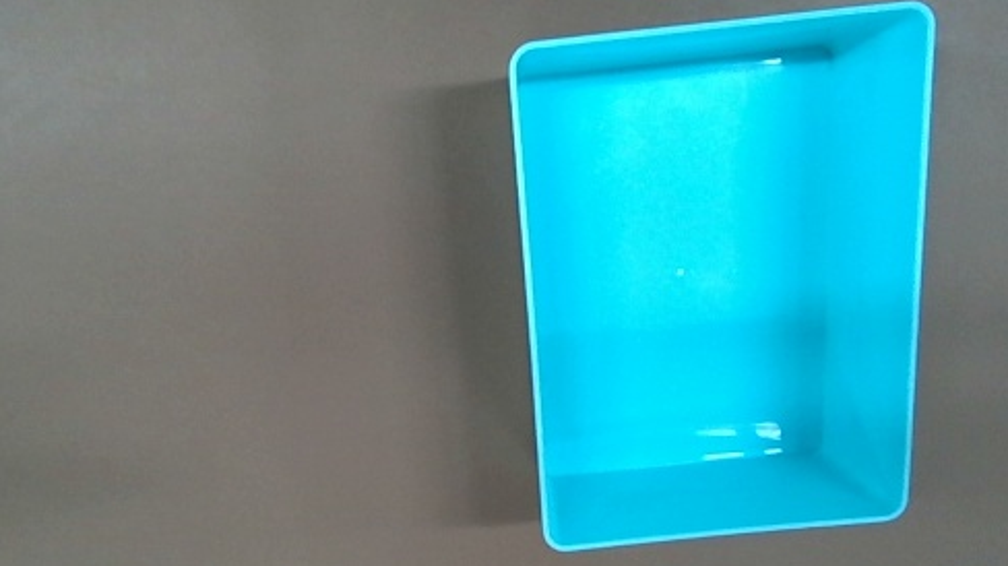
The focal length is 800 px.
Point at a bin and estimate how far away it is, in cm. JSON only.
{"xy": [870, 279], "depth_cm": 53.1}
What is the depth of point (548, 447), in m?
0.620
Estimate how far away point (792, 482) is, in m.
0.579
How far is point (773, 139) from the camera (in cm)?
55.9
